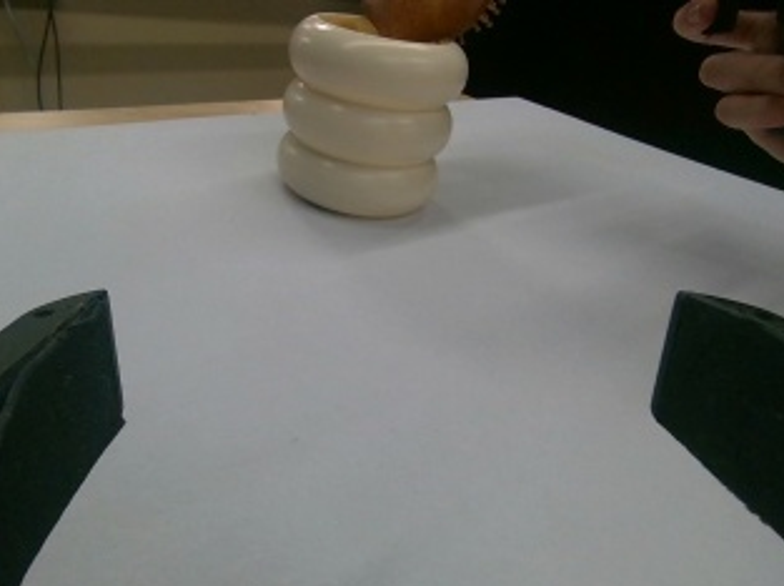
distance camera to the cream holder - 0.284 metres
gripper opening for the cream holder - 0.099 metres
